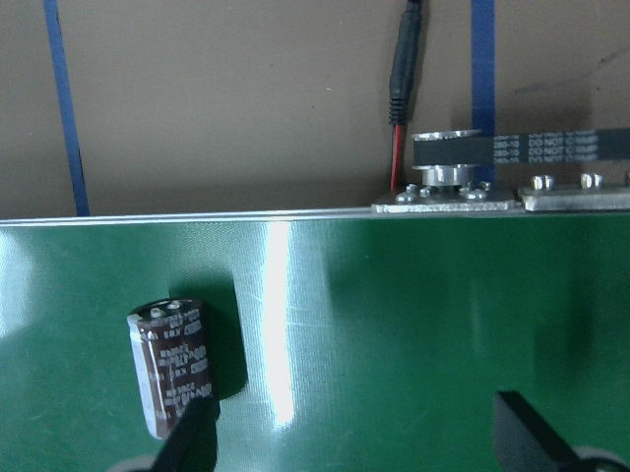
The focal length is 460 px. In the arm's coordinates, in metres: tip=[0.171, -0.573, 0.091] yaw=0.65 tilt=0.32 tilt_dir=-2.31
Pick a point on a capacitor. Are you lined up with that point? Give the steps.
Capacitor: at (167, 334)
Going straight down, the gripper lands at: (367, 371)
Gap right in the picture ≈ -0.076 m
Gap up in the picture ≈ 0.017 m
Picture right, in the arm's axes = (cos(yaw), sin(yaw)) = (cos(0.65), sin(0.65)) = (0.796, 0.605)
Picture up, in the arm's axes = (-sin(yaw), cos(yaw)) = (-0.605, 0.796)
Move = gap right · picture right + gap up · picture up = -0.076 · (0.796, 0.605) + 0.017 · (-0.605, 0.796) = (-0.071, -0.032) m
Target = tip + move = (0.171, -0.573) + (-0.071, -0.032) = (0.100, -0.605) m
Length of the move = √((-0.071)² + (-0.032)²) = 0.078 m
Lined up (within 0.02 m)? 0.078 ≥ 0.02, so no
